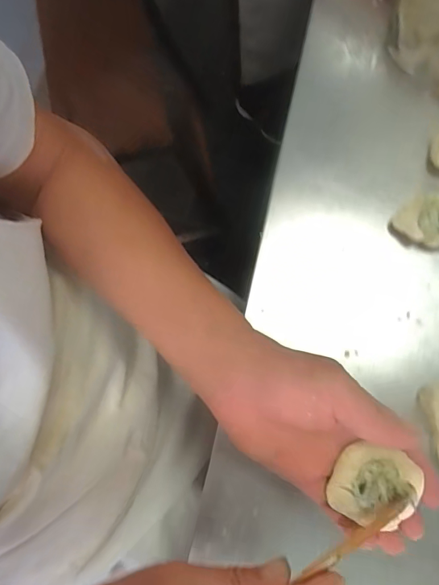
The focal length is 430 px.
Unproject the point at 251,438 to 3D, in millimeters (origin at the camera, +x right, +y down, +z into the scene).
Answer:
(21, 93, 286)

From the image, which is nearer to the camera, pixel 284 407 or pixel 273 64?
pixel 284 407

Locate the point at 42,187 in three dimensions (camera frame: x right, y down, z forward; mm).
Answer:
(-134, -81, 332)

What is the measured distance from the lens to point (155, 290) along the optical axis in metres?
0.302

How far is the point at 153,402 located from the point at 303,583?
0.765 feet

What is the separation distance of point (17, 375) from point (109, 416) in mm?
173

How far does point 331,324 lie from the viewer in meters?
0.420

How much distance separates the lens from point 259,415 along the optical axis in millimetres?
275

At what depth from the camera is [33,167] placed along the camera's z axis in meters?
0.326

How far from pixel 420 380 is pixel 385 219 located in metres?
0.157

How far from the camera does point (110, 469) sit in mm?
441

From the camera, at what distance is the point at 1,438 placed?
11.49 inches

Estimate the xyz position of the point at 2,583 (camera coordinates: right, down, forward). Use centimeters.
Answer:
(-19.2, 25.8, 42.4)

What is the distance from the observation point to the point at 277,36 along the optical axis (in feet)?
3.190

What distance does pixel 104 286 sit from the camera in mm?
333

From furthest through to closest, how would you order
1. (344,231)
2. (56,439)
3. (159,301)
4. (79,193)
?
(344,231)
(56,439)
(79,193)
(159,301)

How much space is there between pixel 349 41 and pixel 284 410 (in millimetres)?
431

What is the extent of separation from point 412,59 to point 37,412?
49.0 cm

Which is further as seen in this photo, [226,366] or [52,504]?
[52,504]

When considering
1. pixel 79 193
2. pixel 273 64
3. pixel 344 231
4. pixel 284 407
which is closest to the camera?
pixel 284 407

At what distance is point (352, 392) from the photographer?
268 mm

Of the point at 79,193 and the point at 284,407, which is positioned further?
the point at 79,193

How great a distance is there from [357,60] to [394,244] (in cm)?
22.8
